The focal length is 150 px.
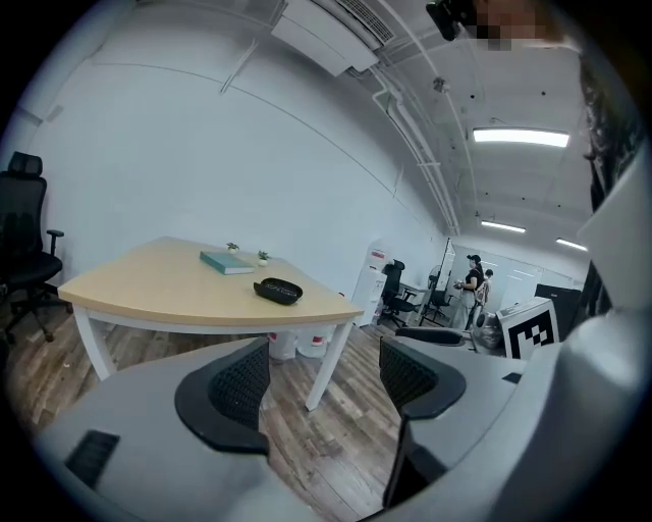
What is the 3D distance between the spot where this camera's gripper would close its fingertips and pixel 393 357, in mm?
48

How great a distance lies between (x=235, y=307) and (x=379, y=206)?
242.8cm

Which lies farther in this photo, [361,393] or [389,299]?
[389,299]

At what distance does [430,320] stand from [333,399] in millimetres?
3619

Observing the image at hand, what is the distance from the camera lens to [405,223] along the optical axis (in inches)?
114.92

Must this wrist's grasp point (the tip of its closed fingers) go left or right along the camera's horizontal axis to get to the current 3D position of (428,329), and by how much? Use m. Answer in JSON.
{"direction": "right", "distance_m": 0.139}

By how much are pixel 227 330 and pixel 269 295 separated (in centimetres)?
17.7

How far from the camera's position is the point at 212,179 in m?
0.992

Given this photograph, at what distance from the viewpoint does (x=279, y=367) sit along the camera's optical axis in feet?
3.526

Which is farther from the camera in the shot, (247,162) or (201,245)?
(247,162)

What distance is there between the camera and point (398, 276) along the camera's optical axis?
2868mm

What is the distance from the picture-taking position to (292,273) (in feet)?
3.298

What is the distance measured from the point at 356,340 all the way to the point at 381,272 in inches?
42.10

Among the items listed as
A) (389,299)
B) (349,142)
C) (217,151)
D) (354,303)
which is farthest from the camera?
(389,299)

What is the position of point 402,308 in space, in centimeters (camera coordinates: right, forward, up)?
(135.9, 249.0, -83.3)

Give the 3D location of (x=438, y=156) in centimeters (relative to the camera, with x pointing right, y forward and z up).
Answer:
(232.2, 238.4, 216.7)

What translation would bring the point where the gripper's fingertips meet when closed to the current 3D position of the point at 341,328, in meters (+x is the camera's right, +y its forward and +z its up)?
(0.066, 0.572, -0.262)

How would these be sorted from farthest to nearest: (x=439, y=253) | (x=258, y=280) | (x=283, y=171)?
(x=439, y=253) > (x=283, y=171) > (x=258, y=280)

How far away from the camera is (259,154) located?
1156 mm

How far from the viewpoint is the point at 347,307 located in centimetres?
68.0

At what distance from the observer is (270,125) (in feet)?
3.688

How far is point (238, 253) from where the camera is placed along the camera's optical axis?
1107mm

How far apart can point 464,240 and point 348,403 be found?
586.5 cm

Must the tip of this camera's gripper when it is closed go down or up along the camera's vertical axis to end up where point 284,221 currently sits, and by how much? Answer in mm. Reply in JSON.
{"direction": "up", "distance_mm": 446}

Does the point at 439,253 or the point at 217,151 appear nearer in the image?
the point at 217,151

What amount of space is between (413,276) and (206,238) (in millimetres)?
4250

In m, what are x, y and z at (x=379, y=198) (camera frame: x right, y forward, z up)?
(0.848, 2.263, 1.001)
